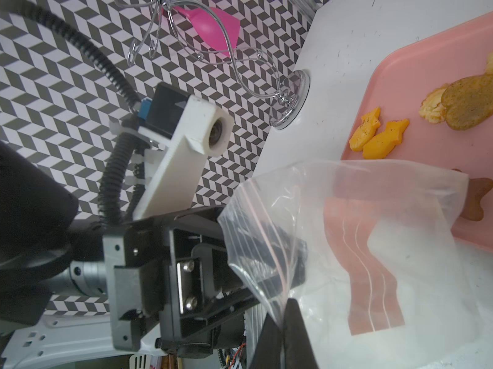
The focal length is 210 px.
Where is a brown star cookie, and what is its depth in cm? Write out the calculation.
Location: (477, 198)
Endpoints: (472, 220), (482, 177)
Span in pixels = √((482 - 472)² + (220 - 177)²) = 44 px
True span ≈ 3.5 cm
Depth = focal length × true span / span in pixels = 210 × 3.5 / 44 = 16.7 cm
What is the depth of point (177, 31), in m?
0.509
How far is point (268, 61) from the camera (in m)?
0.630
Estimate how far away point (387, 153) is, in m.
0.259
